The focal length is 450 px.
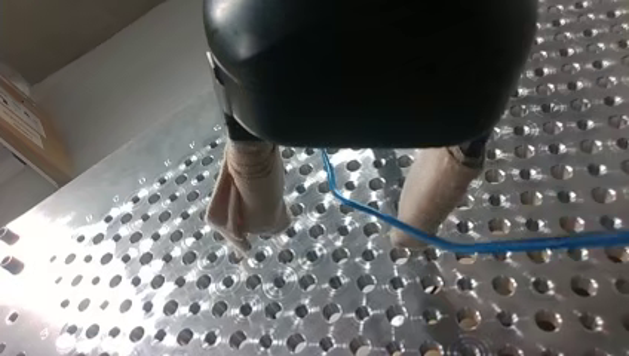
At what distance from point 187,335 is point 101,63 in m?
2.181

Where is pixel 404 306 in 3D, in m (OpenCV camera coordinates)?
(0.036, 0.048, 0.190)

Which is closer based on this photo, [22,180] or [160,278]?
[160,278]

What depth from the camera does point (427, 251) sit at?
0.666ft

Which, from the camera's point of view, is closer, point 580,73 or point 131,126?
point 580,73

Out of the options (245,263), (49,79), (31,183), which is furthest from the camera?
(49,79)

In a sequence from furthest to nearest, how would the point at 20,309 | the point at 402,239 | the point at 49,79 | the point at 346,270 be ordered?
the point at 49,79
the point at 20,309
the point at 346,270
the point at 402,239

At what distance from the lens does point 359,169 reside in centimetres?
24.5

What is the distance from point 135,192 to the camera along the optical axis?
29.3 centimetres

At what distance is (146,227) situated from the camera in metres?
0.269

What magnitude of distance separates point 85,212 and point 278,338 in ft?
0.571

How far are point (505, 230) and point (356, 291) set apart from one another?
0.230ft

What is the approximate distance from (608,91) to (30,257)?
345 mm

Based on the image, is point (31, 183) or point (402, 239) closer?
point (402, 239)

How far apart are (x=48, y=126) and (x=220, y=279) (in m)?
1.806

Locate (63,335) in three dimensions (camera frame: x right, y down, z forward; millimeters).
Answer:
(-135, 76, 237)

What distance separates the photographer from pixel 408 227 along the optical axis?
145 millimetres

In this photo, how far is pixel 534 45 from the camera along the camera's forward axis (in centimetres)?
26.2

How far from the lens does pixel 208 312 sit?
21.9 centimetres

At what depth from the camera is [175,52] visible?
191.8 cm

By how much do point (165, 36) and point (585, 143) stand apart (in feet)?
6.960

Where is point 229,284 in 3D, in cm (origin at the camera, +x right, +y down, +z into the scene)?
(-4.6, 4.7, 22.9)

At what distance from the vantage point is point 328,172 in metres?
0.249
